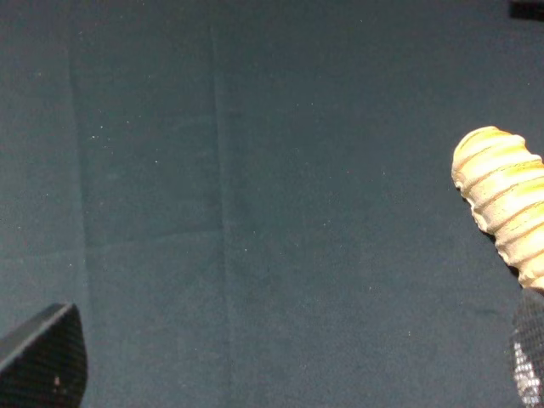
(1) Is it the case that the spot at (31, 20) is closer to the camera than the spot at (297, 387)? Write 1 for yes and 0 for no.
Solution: 0
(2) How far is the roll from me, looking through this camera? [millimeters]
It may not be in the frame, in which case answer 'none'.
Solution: Estimated at 374 millimeters.
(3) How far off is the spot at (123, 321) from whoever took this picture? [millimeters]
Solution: 361 millimeters from the camera.
